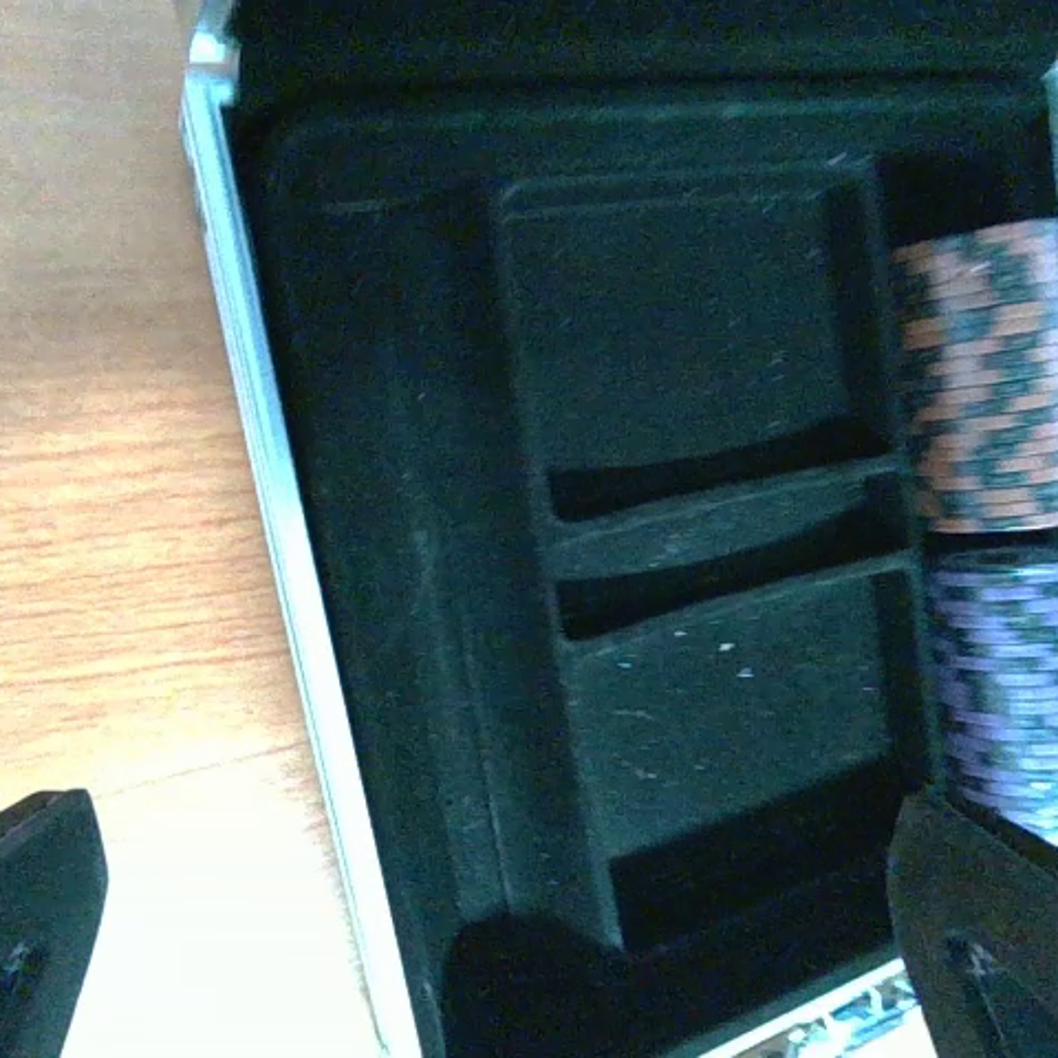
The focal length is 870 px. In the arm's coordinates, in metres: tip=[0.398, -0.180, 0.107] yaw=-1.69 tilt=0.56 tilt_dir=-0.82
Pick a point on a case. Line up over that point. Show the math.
Case: pixel (549, 258)
Where the gripper would land: (367, 727)
Offset right in the image ≈ 0.046 m
Offset up in the image ≈ 0.093 m
Image right, in the arm's axes = (cos(yaw), sin(yaw)) = (cos(-1.69), sin(-1.69)) = (-0.119, -0.993)
Image up, in the arm's axes = (-sin(yaw), cos(yaw)) = (0.993, -0.119)
Move = offset right × image right + offset up × image up = 0.046 × (-0.119, -0.993) + 0.093 × (0.993, -0.119) = (0.087, -0.057) m
Target = tip + move = (0.398, -0.180) + (0.087, -0.057) = (0.485, -0.237) m
Length of the move = √(0.087² + (-0.057)²) = 0.104 m
Lined up to begin with (within 0.02 m)? 0.104 ≥ 0.02, so no
